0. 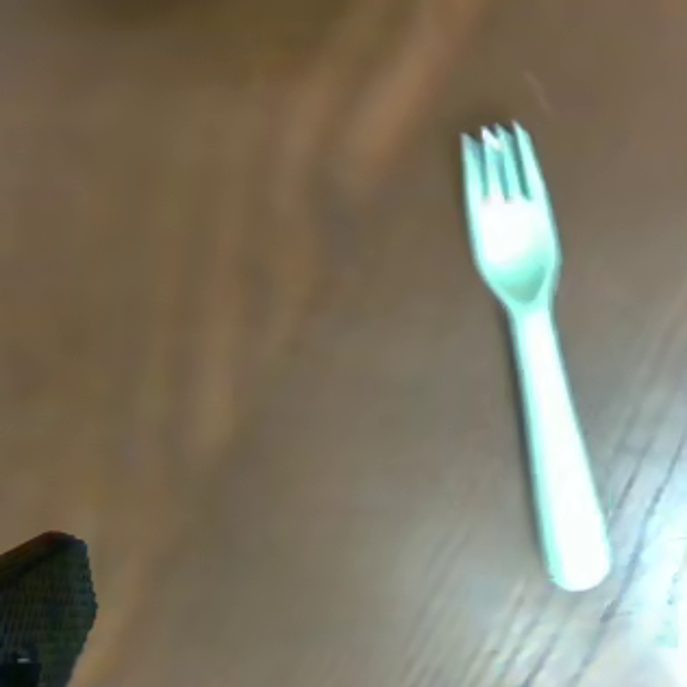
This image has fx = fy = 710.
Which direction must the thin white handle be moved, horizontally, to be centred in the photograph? left
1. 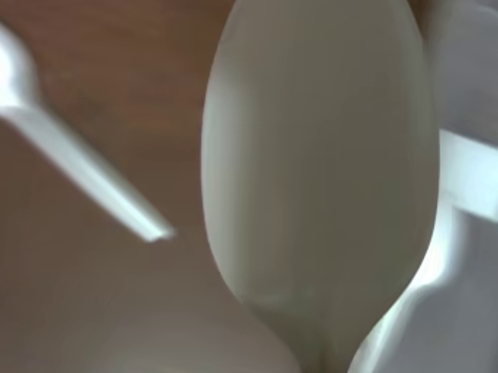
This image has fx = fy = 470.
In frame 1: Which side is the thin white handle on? left
